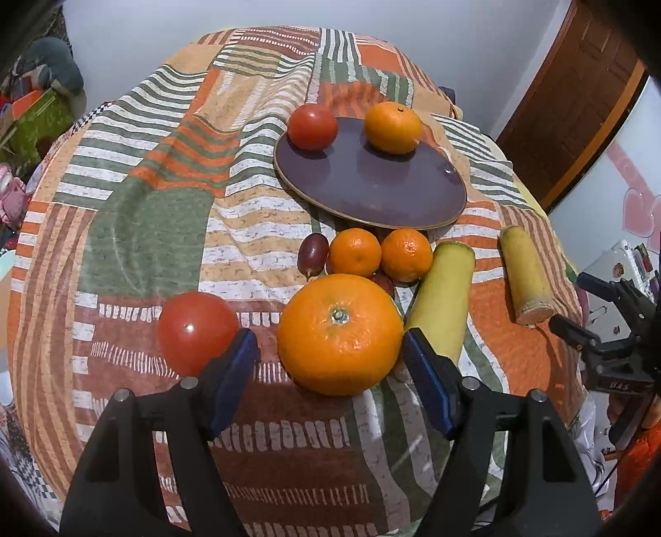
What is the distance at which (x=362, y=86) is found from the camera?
344 millimetres

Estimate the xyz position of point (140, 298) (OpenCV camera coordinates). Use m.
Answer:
(-0.126, 0.022, 0.133)

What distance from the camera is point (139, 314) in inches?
5.06

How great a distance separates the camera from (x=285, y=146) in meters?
0.223

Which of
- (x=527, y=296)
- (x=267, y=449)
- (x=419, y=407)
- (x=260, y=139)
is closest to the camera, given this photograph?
(x=267, y=449)

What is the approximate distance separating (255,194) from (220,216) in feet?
0.110

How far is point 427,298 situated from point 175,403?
5.44 inches

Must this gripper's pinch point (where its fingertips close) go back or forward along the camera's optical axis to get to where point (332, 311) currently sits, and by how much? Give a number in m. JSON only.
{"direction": "back", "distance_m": 0.021}

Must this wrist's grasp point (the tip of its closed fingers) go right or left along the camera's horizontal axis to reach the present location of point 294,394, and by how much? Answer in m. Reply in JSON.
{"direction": "left", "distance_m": 0.019}

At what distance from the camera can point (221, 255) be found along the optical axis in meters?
0.159

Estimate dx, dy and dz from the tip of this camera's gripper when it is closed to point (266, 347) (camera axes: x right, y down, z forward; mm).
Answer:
(-36, 11, 4)

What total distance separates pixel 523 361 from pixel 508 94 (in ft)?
7.661

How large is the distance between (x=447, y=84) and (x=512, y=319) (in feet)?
5.983

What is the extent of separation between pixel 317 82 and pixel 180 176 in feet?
0.944

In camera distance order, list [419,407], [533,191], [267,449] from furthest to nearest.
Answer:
[533,191]
[419,407]
[267,449]

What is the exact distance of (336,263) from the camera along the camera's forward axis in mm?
158

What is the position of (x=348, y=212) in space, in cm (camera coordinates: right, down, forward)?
(1.2, -3.9, 18.4)

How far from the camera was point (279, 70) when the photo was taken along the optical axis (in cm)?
35.7

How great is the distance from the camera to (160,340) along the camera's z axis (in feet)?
0.322

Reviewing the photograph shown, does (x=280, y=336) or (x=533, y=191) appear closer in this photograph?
(x=280, y=336)

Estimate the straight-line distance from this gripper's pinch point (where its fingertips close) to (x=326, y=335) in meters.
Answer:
0.028

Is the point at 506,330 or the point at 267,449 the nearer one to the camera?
the point at 267,449

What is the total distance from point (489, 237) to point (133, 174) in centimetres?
34.4

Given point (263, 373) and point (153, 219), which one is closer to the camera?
point (263, 373)

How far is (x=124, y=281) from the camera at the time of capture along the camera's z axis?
0.434 ft

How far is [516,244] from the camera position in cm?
19.8

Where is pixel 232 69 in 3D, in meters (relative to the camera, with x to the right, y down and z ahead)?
(-0.171, -0.341, 0.317)
